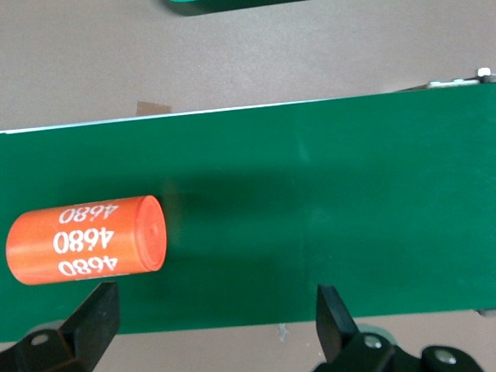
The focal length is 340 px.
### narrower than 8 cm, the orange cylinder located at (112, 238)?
yes

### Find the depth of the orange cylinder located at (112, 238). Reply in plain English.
The distance between the lens and the orange cylinder located at (112, 238) is 17.5 cm.

